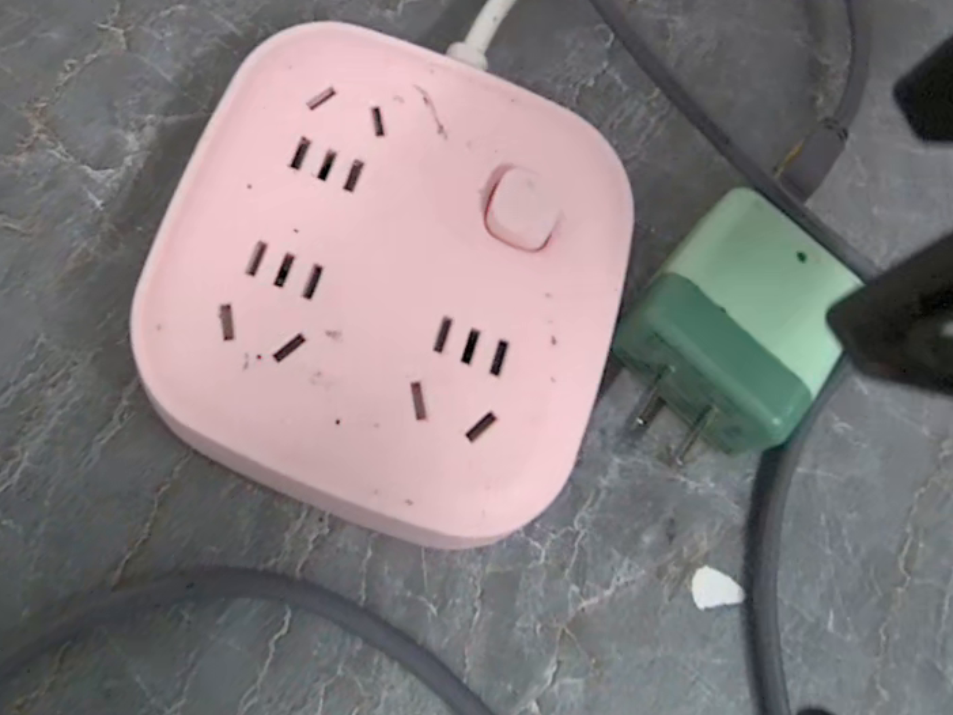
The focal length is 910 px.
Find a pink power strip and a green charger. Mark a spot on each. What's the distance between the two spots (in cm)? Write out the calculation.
Pink power strip: at (386, 267), depth: about 19.3 cm
Green charger: at (730, 345), depth: about 19.9 cm
Difference in the image plane: about 7.7 cm
Depth difference = 19.9 - 19.3 = 0.6 cm
Total distance = sqrt(difference in the image plane^2 + depth difference^2) = sqrt(7.7^2 + 0.6^2) = 7.7 cm
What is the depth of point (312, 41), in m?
0.211
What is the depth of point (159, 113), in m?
0.232
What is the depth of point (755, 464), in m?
0.219
